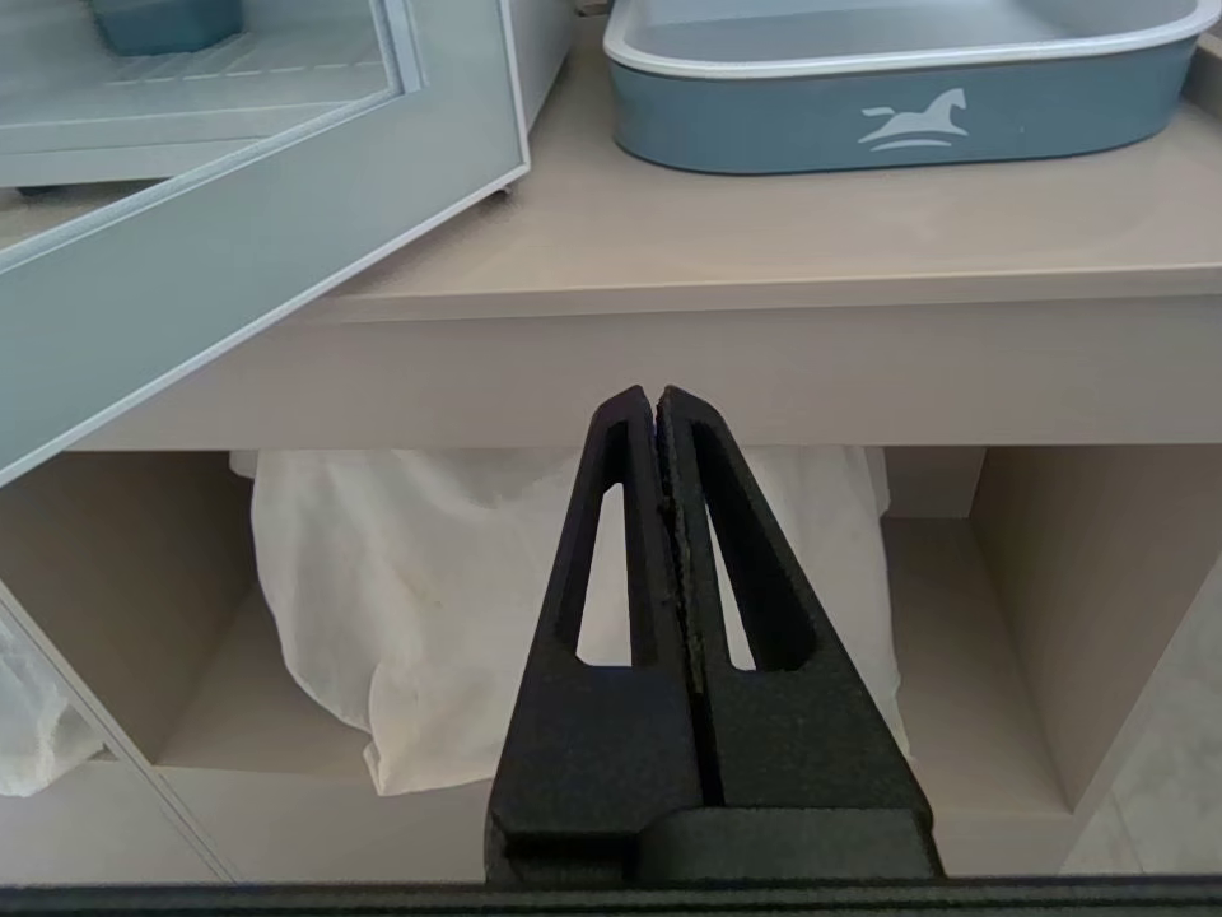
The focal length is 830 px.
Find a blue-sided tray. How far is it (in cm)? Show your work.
Pixel: (900, 75)
Opposite edges: (614, 87), (1181, 87)
Size in pixels = 1181 − 614 = 567 px
Physical size ≈ 31.1 cm
Distance = focal length × physical size ÷ size in pixels = 830 × 31.1 ÷ 567 = 45.5 cm
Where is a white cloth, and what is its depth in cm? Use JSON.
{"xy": [483, 613], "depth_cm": 68.1}
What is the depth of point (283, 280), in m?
0.35
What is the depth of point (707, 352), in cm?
40.5
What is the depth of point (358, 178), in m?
0.37
